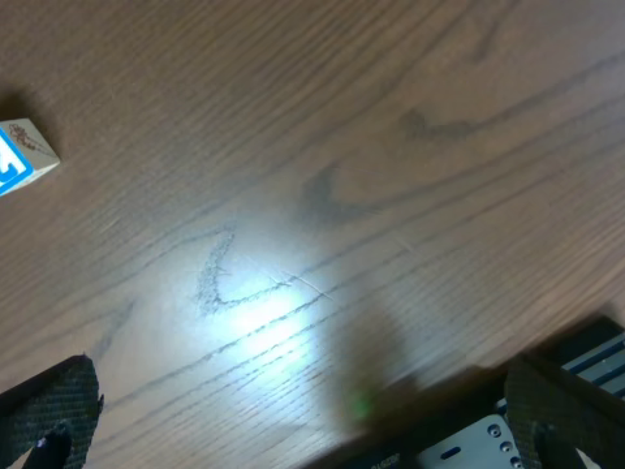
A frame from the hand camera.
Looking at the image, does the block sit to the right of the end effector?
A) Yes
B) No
B

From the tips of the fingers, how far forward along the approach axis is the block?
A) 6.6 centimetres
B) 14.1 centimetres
B

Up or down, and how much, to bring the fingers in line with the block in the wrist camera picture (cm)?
1.7 centimetres up

